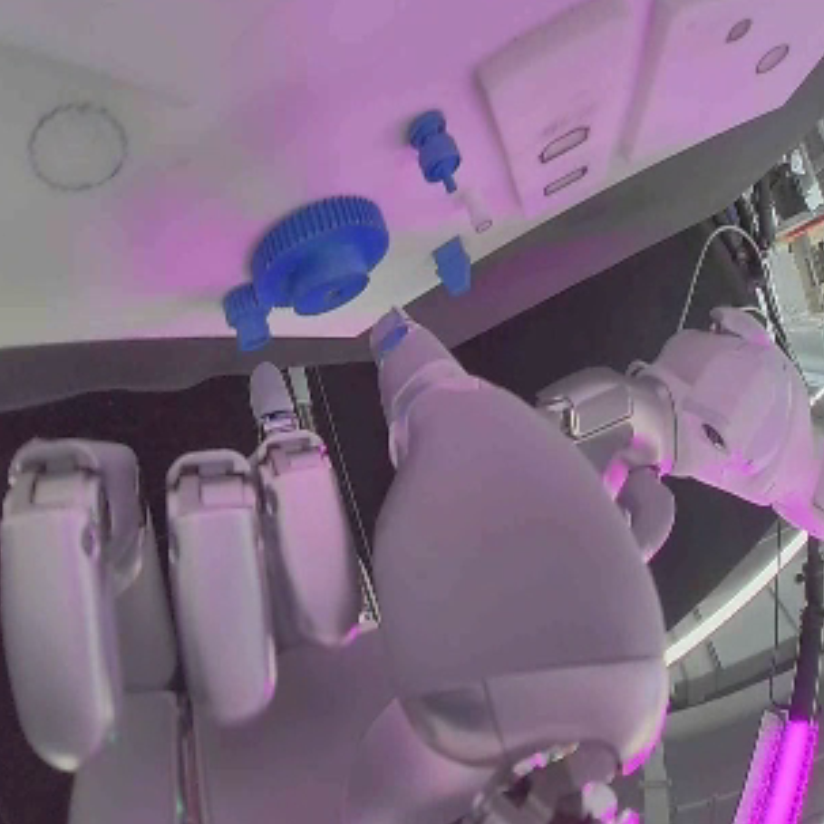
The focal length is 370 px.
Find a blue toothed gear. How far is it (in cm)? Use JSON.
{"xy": [314, 259], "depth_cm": 13.6}
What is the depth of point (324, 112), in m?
0.090
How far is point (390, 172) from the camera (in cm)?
13.0
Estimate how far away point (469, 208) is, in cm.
16.6
